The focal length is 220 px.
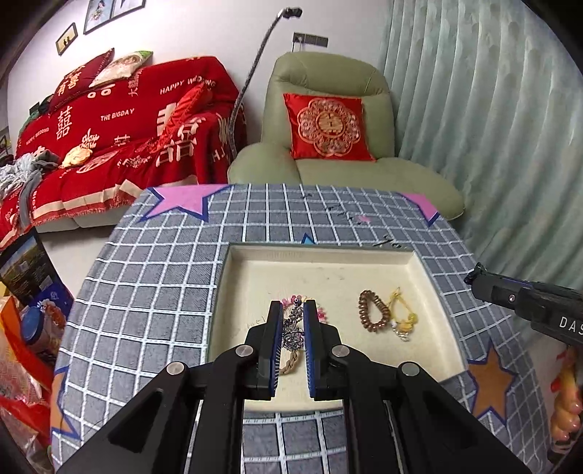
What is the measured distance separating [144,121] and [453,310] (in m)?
1.71

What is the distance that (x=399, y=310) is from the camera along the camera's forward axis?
28.0 cm

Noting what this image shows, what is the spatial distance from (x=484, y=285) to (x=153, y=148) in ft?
4.06

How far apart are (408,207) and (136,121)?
5.227ft

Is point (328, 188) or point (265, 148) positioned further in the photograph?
point (265, 148)

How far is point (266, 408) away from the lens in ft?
0.59

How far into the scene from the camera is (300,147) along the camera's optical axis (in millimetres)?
950

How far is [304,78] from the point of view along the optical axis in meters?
0.97

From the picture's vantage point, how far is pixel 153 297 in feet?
0.84

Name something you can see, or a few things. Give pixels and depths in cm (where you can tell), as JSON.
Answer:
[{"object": "red-covered sofa", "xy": [127, 128], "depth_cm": 101.9}, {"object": "cream tray", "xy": [430, 292], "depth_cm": 28.2}, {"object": "table", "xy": [145, 292], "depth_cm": 26.0}, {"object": "metal charm", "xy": [293, 333]}, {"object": "green armchair", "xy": [328, 120], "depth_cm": 93.0}, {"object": "brown bead bracelet", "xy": [371, 311]}]

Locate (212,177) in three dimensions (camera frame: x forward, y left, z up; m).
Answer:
(0.827, 0.325, 0.288)

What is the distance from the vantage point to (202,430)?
1.65 inches

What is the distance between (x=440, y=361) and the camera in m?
0.22

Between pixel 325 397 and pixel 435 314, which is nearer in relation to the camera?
pixel 325 397

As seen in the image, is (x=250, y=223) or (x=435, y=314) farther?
(x=250, y=223)

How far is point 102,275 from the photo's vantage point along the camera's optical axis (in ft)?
0.85

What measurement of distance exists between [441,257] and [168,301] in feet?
1.57

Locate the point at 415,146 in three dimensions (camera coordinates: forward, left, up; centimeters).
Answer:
(107.9, -71.5, 60.8)
